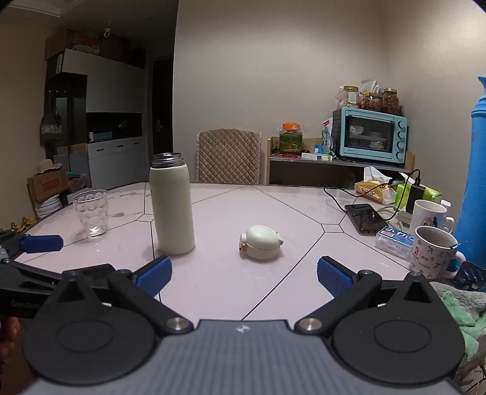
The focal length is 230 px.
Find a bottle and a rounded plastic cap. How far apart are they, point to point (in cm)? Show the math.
Bottle: pixel (172, 205), depth ≈ 34.1 cm
Rounded plastic cap: pixel (260, 242), depth ≈ 35.2 cm
Gap in the image plane ≈ 14.8 cm
Depth gap = 35.2 - 34.1 = 1.1 cm
Distance = sqrt(gap in the image plane^2 + depth gap^2) = sqrt(14.8^2 + 1.1^2) = 14.8 cm
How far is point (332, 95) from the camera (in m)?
1.348
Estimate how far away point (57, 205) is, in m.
1.687
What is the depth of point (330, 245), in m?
0.408
